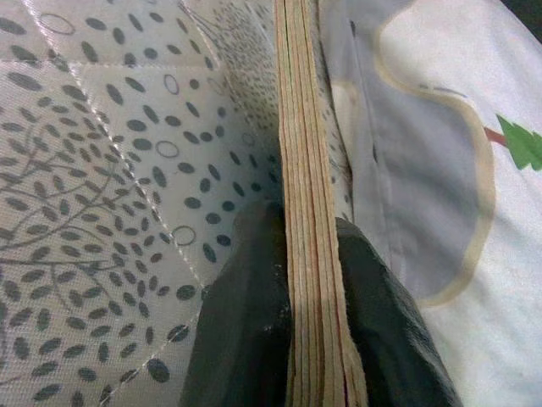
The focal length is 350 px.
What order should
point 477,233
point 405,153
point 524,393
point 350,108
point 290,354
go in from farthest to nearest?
point 350,108
point 405,153
point 477,233
point 524,393
point 290,354

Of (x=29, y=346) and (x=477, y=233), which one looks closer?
(x=29, y=346)

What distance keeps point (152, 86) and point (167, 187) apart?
4.1 cm

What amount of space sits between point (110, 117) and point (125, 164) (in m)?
0.017

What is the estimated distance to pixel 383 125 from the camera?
0.879ft

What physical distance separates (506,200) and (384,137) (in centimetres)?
9.7

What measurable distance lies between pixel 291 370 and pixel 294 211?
0.030m

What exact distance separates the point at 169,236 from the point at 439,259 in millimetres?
167

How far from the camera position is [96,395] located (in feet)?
0.256

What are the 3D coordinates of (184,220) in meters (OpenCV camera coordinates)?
(-0.029, 0.006, 0.114)

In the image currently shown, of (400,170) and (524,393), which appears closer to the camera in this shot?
(524,393)

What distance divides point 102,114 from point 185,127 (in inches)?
1.22

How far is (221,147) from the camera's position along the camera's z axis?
143mm

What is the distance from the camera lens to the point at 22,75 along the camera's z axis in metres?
0.095

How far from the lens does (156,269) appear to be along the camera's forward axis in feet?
0.330

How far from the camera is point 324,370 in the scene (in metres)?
0.059

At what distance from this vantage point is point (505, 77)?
0.235 meters

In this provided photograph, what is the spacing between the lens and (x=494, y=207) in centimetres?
19.6

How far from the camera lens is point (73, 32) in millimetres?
113

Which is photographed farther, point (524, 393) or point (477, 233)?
point (477, 233)

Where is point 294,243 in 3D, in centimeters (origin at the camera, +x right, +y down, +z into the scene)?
(0.4, 0.8, 6.7)

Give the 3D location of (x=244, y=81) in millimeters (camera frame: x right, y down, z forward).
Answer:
(-15, -64, 183)

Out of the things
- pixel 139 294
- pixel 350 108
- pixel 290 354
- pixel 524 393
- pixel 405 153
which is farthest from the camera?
pixel 350 108
